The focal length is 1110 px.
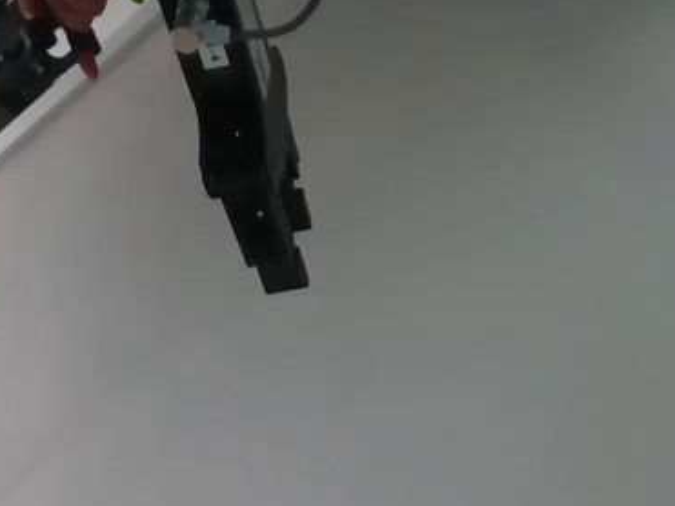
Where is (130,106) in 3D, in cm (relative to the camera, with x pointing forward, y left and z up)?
(122.4, 22.4, 15.8)

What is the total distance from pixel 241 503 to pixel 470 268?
0.830 ft

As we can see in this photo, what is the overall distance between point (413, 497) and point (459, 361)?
0.350 ft

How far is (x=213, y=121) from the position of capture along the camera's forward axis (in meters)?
0.477

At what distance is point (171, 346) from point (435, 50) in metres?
0.355

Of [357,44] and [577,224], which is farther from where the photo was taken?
[357,44]

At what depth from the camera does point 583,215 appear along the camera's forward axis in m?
0.819

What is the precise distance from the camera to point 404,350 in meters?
0.845

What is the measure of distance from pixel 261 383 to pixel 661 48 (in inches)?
16.36

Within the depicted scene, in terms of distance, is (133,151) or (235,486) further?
(133,151)

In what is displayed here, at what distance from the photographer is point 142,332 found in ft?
3.350

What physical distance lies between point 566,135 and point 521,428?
0.813 feet

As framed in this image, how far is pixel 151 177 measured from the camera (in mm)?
1138

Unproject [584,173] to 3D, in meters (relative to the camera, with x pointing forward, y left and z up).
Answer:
(0.838, -0.189, 0.061)

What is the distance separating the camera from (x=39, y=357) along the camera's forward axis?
1.083m

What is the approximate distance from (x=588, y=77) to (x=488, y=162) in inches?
4.11

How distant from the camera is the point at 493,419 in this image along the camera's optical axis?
76.8 cm

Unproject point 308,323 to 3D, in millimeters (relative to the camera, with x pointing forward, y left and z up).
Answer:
(915, 24, -58)

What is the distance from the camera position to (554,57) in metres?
0.918

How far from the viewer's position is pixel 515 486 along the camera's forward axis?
2.402 ft

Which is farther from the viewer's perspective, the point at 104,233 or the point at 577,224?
the point at 104,233
